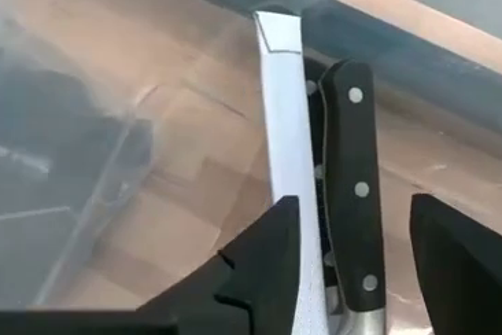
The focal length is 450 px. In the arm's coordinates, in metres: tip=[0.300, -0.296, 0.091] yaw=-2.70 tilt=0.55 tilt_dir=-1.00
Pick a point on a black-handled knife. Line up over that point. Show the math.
Black-handled knife: pixel (351, 184)
Spot straight below the gripper: (359, 213)
Gap right in the picture ≈ -0.002 m
Gap up in the picture ≈ 0.011 m
Picture right, in the arm's axes = (cos(yaw), sin(yaw)) = (cos(-2.70), sin(-2.70)) = (-0.904, -0.427)
Picture up, in the arm's axes = (-sin(yaw), cos(yaw)) = (0.427, -0.904)
Move = gap right * picture right + gap up * picture up = -0.002 * (-0.904, -0.427) + 0.011 * (0.427, -0.904) = (0.007, -0.009) m
New position = tip + move = (0.300, -0.296) + (0.007, -0.009) = (0.307, -0.305) m
Distance to move = sqrt(0.007^2 + (-0.009)^2) = 0.011 m
Already lined up (within 0.02 m)? 0.011 < 0.02, so yes
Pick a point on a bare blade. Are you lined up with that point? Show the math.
Bare blade: pixel (281, 148)
Spot straight below the gripper: (359, 213)
Gap right in the picture ≈ -0.026 m
Gap up in the picture ≈ 0.021 m
Picture right, in the arm's axes = (cos(yaw), sin(yaw)) = (cos(-2.70), sin(-2.70)) = (-0.904, -0.427)
Picture up, in the arm's axes = (-sin(yaw), cos(yaw)) = (0.427, -0.904)
Move = gap right * picture right + gap up * picture up = -0.026 * (-0.904, -0.427) + 0.021 * (0.427, -0.904) = (0.032, -0.008) m
New position = tip + move = (0.300, -0.296) + (0.032, -0.008) = (0.332, -0.304) m
Distance to move = sqrt(0.032^2 + (-0.008)^2) = 0.033 m
Lined up (within 0.02 m)? 0.033 >= 0.02, so no
